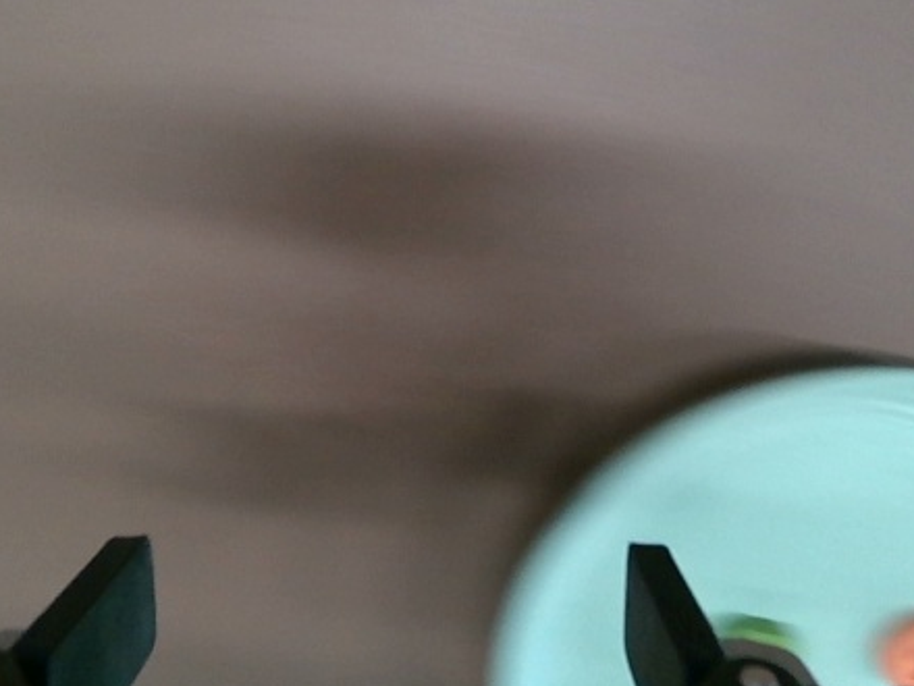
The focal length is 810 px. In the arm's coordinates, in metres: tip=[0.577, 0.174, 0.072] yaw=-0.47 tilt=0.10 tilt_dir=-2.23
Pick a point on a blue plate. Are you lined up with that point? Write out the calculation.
Blue plate: pixel (829, 504)
Going straight down, the gripper lands at: (415, 412)
Gap right in the picture ≈ 0.124 m
Gap up in the picture ≈ -0.028 m
Picture right, in the arm's axes = (cos(yaw), sin(yaw)) = (cos(-0.47), sin(-0.47)) = (0.892, -0.453)
Picture up, in the arm's axes = (-sin(yaw), cos(yaw)) = (0.453, 0.892)
Move = gap right × picture right + gap up × picture up = 0.124 × (0.892, -0.453) + (-0.028) × (0.453, 0.892) = (0.098, -0.081) m
Goal = tip + move = (0.577, 0.174) + (0.098, -0.081) = (0.675, 0.093) m
Length of the move = √(0.098² + (-0.081)²) = 0.127 m
Lined up (within 0.02 m)? 0.127 ≥ 0.02, so no
